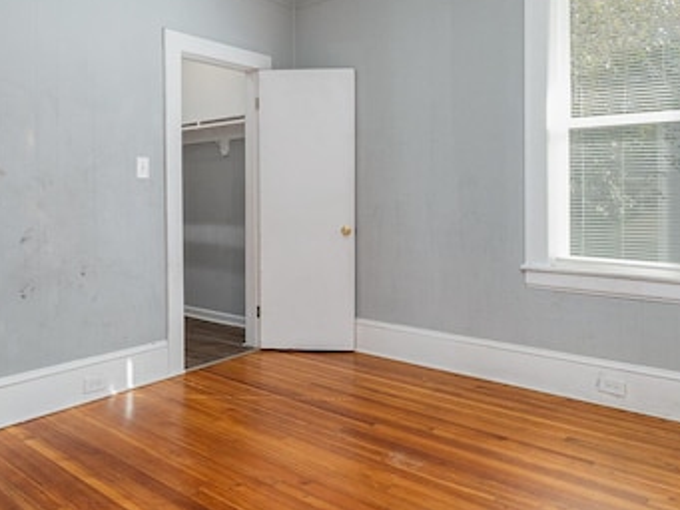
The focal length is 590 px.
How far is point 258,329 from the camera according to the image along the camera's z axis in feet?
15.2

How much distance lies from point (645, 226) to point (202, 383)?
2785 millimetres

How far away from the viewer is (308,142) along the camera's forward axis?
4.39m

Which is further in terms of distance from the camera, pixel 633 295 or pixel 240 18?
pixel 240 18

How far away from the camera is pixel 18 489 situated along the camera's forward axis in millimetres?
2451

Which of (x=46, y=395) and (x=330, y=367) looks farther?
(x=330, y=367)

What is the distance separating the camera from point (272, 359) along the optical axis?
434 cm

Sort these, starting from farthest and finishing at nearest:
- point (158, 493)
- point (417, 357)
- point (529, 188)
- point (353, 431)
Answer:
point (417, 357)
point (529, 188)
point (353, 431)
point (158, 493)

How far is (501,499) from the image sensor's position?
2.38 m

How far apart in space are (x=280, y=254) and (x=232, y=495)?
7.51ft

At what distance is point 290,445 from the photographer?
9.41 feet

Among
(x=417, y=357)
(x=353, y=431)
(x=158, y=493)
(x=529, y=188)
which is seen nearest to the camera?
(x=158, y=493)

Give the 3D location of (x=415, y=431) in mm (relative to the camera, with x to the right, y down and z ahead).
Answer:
(376, 873, 3047)

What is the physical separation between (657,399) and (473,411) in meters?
0.97

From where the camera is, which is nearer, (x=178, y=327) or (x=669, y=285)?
(x=669, y=285)

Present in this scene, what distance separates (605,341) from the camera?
135 inches

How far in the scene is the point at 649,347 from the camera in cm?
327

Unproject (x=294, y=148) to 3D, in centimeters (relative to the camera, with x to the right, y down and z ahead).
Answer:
(-35, -82, 440)

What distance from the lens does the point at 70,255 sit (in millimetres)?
3319

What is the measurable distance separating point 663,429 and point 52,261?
3.33 metres

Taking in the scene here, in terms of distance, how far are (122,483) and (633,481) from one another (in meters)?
2.10

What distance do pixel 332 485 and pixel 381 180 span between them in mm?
2389

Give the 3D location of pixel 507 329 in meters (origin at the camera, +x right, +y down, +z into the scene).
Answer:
(1.05, 0.46, 3.78)
